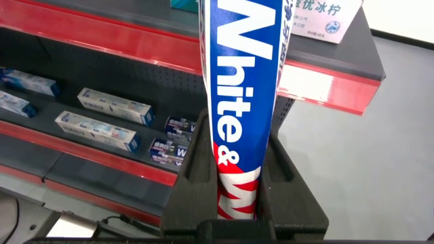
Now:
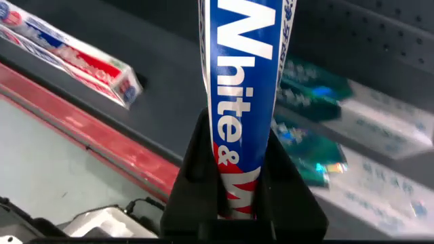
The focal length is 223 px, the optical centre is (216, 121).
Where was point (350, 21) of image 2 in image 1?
out of view
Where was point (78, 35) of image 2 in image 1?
out of view
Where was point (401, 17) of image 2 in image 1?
out of view
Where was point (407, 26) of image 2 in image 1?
out of view
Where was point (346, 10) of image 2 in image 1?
out of view
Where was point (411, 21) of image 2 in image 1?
out of view
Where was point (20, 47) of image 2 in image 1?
out of view
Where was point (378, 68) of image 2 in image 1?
out of view
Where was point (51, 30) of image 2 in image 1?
out of view
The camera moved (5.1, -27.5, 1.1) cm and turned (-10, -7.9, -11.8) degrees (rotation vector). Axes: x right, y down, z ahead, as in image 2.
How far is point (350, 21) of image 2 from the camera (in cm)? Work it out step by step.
Match in image 1: out of view, so can't triangulate
Depth ≈ 32.5 cm
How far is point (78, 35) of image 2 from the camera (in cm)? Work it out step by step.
Match in image 1: out of view, so can't triangulate
Depth ≈ 32.6 cm
